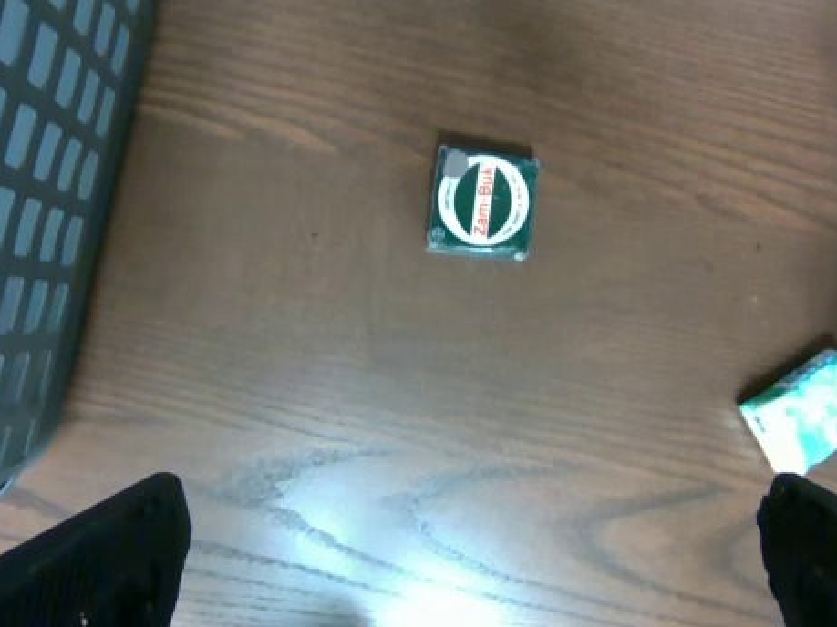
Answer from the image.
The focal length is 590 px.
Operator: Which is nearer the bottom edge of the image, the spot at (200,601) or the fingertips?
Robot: the spot at (200,601)
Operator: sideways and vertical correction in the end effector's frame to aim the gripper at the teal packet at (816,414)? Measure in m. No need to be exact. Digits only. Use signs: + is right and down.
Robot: (0.21, 0.15)
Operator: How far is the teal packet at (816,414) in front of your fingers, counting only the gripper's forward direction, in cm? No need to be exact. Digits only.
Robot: 23
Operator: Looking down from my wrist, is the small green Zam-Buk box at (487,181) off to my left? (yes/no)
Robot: no
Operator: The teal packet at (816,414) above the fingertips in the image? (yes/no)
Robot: yes
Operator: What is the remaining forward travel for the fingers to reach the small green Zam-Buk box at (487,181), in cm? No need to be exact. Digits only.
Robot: 29
